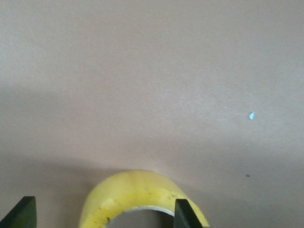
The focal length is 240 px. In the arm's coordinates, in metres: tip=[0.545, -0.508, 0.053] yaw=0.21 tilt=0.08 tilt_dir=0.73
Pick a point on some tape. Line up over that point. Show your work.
Tape: at (131, 195)
Where the gripper would land: (105, 204)
Error right in the picture ≈ 0.019 m
Error up in the picture ≈ 0.007 m
Picture right, in the arm's axes = (cos(yaw), sin(yaw)) = (cos(0.21), sin(0.21)) = (0.978, 0.208)
Picture up, in the arm's axes = (-sin(yaw), cos(yaw)) = (-0.208, 0.978)
Move = error right × picture right + error up × picture up = 0.019 × (0.978, 0.208) + 0.007 × (-0.208, 0.978) = (0.017, 0.011) m
New position = tip + move = (0.545, -0.508) + (0.017, 0.011) = (0.562, -0.497) m
Length of the move = √(0.017² + 0.011²) = 0.02025 m
Already lined up (within 0.02 m)? 0.02025 ≥ 0.02, so no
